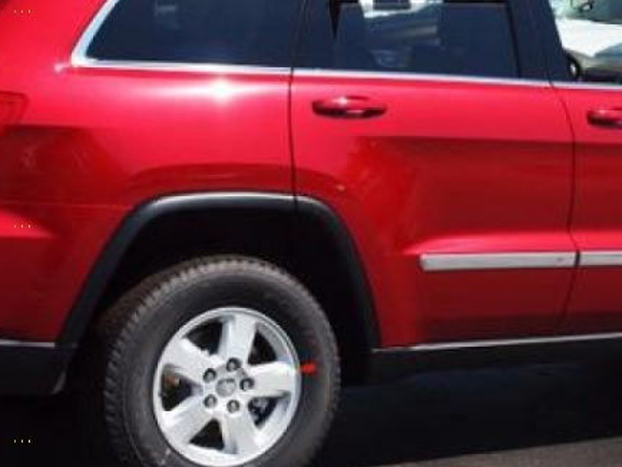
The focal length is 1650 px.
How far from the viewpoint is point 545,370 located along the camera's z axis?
7.10 meters

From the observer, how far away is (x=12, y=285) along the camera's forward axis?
4809 millimetres

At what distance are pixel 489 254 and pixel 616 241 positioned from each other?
52 centimetres

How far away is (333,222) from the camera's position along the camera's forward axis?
5119 millimetres

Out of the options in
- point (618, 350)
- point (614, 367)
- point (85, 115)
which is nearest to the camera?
point (85, 115)

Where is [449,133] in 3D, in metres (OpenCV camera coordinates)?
(0.44, -0.32, 5.27)

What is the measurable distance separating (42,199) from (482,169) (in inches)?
56.4

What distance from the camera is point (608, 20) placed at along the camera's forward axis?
10050 millimetres

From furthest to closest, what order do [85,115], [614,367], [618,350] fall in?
[614,367], [618,350], [85,115]

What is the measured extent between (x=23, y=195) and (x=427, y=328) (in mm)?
1401

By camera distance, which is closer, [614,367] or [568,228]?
[568,228]

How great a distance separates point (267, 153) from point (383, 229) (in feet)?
1.54

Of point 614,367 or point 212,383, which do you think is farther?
point 614,367

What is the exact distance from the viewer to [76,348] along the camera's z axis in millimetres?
4983

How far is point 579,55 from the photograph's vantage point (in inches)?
237

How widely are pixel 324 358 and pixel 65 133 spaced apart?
1090mm

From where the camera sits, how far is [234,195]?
4.98 meters

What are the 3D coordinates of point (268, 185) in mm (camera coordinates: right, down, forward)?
(-127, -145, 5023)

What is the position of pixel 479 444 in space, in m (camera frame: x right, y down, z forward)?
(0.61, 0.76, 5.95)

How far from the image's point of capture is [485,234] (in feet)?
17.6

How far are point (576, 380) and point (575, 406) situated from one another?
0.44 metres

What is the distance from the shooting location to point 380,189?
5.18m
